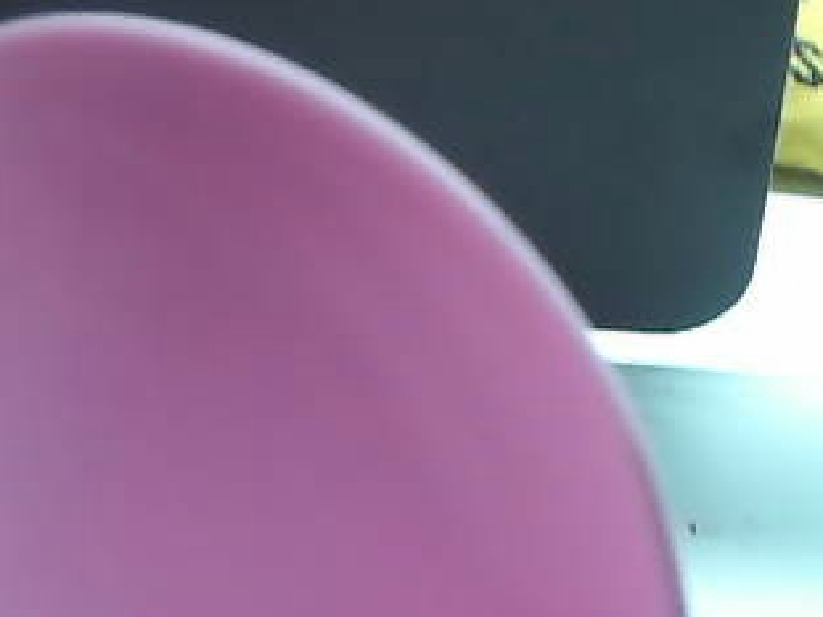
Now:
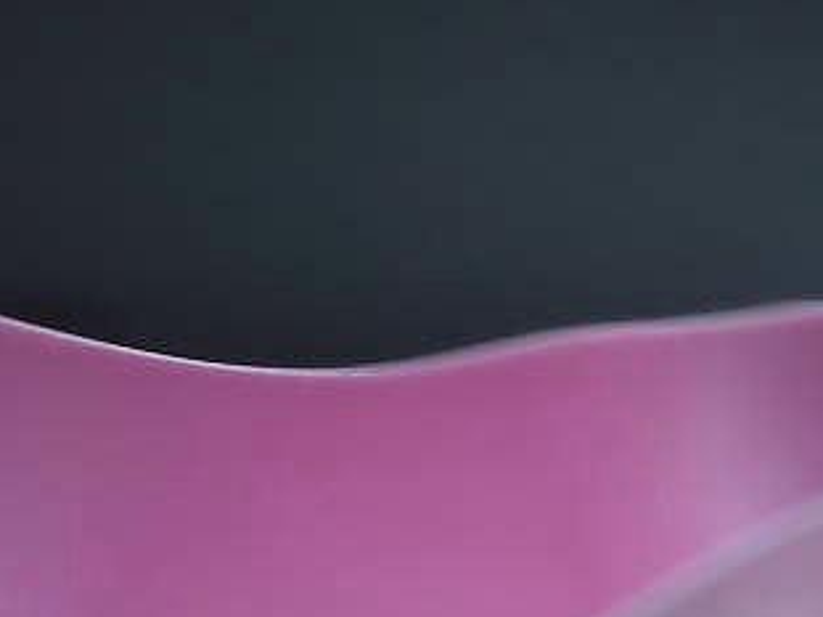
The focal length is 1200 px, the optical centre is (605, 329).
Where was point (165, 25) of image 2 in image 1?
out of view
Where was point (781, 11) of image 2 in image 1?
out of view
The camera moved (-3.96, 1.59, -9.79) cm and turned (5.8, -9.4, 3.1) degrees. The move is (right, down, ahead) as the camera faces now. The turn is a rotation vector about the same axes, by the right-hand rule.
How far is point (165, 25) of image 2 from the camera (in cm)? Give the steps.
Same point in image 1: out of view, so can't triangulate
Depth by eye ≈ 52.4 cm
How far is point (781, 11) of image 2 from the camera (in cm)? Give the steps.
Same point in image 1: out of view, so can't triangulate
Depth by eye ≈ 48.2 cm
